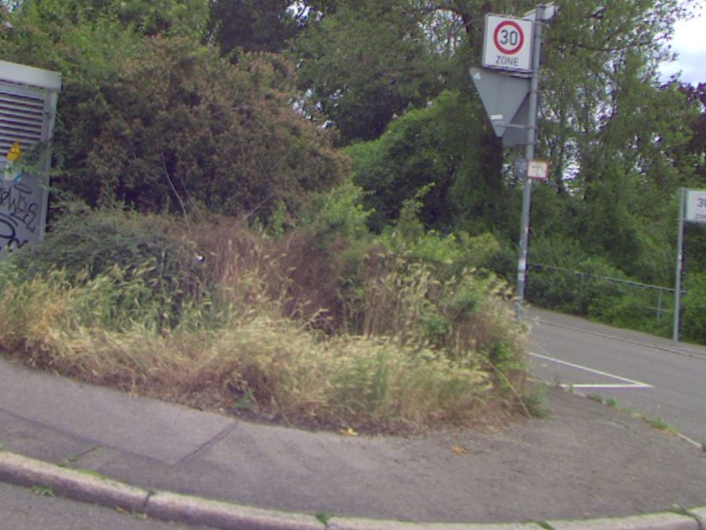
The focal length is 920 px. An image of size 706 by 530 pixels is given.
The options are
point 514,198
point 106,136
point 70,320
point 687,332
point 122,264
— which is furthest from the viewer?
point 514,198

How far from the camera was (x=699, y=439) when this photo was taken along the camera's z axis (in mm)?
9395

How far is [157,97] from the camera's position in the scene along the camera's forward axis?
9.50 meters

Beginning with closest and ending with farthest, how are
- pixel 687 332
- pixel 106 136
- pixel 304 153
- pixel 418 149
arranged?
pixel 106 136 → pixel 304 153 → pixel 687 332 → pixel 418 149

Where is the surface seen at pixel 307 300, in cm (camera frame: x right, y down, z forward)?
(-43, 30, 845)

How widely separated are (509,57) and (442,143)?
1624cm

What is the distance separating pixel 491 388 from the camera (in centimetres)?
761

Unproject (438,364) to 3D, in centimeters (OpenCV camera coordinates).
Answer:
(62, 72, 716)

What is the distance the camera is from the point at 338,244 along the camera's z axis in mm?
9468

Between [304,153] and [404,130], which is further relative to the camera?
[404,130]

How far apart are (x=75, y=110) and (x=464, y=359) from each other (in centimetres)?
581

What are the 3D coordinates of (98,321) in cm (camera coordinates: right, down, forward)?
(-202, 44, 712)

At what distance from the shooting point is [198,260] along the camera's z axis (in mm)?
8223

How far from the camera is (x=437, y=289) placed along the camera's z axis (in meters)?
8.46

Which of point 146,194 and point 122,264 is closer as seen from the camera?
point 122,264

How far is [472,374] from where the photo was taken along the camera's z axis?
7.32m

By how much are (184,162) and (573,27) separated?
16.2 meters

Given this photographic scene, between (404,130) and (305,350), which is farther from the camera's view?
(404,130)

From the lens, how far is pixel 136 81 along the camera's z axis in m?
9.75

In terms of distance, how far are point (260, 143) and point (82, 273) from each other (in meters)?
3.11

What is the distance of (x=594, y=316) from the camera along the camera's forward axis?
2189cm

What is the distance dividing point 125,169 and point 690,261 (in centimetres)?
1597

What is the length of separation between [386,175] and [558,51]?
6848 millimetres
